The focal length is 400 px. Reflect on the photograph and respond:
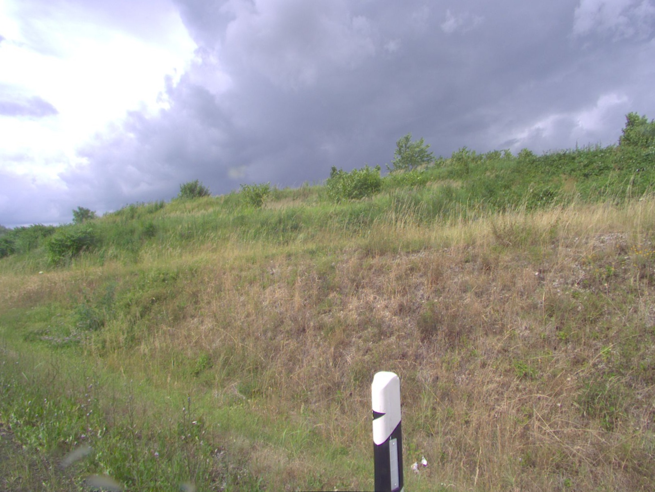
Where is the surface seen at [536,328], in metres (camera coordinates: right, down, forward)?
(2.64, 1.00, 5.02)

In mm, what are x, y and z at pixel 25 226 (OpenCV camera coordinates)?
(-44738, -2768, 60475)

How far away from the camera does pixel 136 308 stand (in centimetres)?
908

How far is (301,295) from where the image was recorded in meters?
7.40

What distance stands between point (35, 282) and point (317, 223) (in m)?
10.1

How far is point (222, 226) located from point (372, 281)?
14268 millimetres

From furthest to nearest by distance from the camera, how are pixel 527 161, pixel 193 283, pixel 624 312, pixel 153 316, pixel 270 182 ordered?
1. pixel 270 182
2. pixel 527 161
3. pixel 193 283
4. pixel 153 316
5. pixel 624 312

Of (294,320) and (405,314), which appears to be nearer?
(405,314)

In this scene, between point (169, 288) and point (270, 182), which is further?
point (270, 182)

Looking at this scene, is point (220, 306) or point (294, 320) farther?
point (220, 306)

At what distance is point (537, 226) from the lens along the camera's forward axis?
24.0ft

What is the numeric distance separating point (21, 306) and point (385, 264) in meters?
10.3

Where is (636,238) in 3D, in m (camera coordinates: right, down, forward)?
(4.30, -0.10, 5.53)

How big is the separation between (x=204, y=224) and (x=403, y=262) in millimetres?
16117

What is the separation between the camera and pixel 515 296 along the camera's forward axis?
5.48 meters

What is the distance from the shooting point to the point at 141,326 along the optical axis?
8.47 m

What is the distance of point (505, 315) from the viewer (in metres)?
5.29

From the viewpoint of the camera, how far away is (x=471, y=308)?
5.66 m

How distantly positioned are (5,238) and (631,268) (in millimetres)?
73038

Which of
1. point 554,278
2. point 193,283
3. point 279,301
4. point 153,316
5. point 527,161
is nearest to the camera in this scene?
point 554,278

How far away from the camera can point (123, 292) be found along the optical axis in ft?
34.1

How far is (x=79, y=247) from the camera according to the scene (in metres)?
23.5

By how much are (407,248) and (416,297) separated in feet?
5.51
